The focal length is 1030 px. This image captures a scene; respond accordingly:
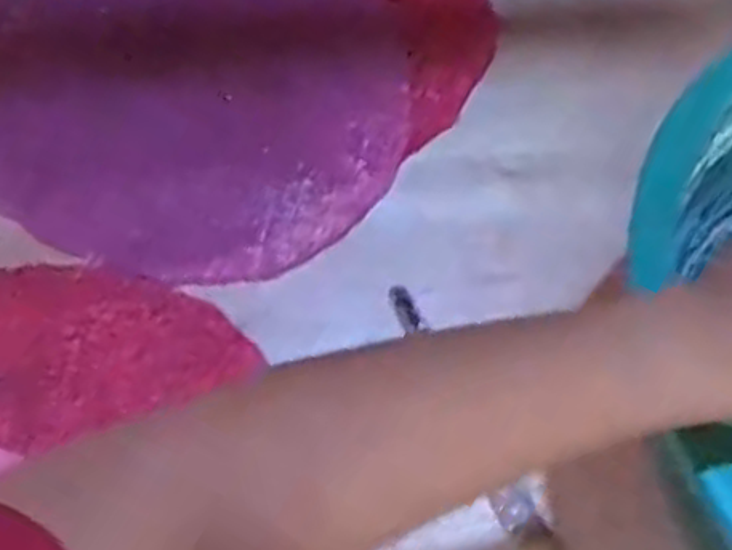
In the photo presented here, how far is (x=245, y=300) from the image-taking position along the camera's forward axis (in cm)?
70.9

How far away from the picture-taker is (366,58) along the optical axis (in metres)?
0.838

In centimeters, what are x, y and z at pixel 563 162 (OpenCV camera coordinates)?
(14.9, -8.5, 78.6)

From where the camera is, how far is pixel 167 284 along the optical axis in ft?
2.311

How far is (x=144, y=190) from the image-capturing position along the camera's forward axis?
73.4cm

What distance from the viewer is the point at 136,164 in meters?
0.747

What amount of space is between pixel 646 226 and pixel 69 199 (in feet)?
1.358

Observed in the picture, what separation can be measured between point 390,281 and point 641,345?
32.7cm

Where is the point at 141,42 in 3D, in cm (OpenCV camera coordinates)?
(-17.7, -18.3, 80.9)

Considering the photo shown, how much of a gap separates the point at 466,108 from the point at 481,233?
0.365 ft

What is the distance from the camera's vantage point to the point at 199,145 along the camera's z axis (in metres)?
0.763

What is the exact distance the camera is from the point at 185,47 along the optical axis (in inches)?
31.97

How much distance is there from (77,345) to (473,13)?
1.447 feet

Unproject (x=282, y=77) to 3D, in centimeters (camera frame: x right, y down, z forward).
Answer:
(-6.6, -15.5, 80.8)

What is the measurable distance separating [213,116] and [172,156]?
0.160 ft

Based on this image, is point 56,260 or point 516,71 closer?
point 56,260

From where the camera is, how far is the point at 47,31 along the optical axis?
814 mm

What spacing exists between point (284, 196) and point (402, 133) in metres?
0.110

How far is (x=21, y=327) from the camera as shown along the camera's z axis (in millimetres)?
678
